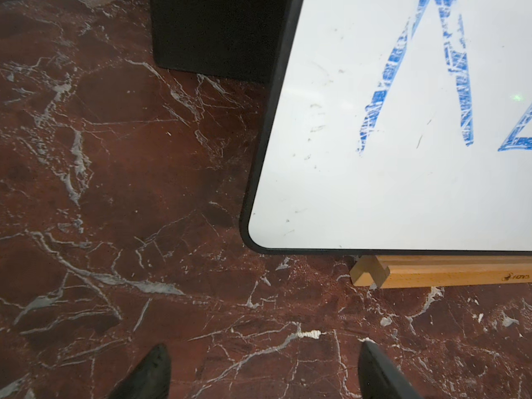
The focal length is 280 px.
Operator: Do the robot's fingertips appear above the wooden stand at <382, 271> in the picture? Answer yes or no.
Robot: no
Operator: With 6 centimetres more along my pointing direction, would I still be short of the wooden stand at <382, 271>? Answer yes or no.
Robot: yes
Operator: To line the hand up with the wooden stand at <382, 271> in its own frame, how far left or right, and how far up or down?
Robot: 91 millimetres right, 58 millimetres down
